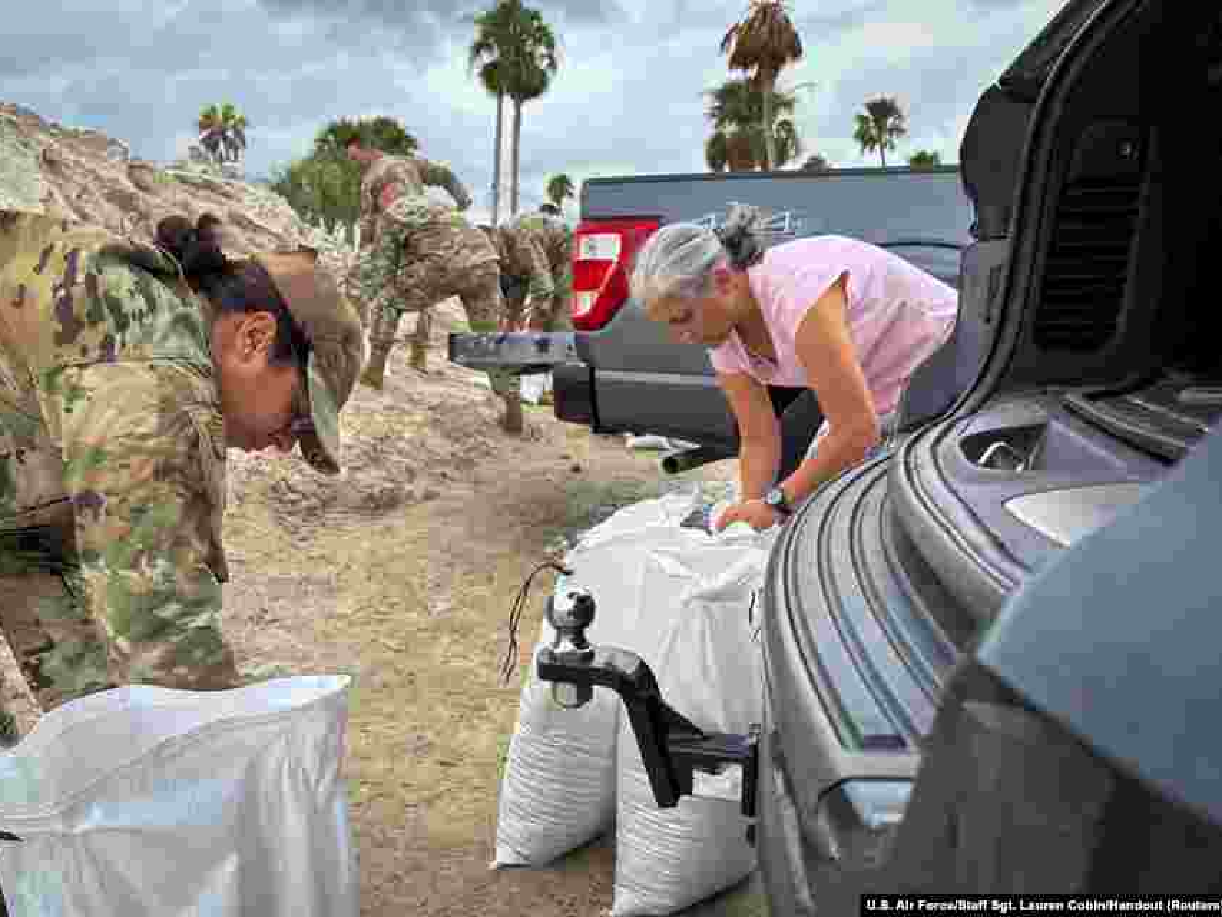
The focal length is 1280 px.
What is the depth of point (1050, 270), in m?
2.097
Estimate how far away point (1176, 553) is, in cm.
102.9
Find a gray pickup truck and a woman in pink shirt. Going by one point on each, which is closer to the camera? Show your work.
Gray pickup truck: pixel (679, 374), depth: about 387.3 cm
Woman in pink shirt: pixel (795, 340), depth: about 267.5 cm
Depths: 267.5 < 387.3
Closer: woman in pink shirt
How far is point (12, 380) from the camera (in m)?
1.884
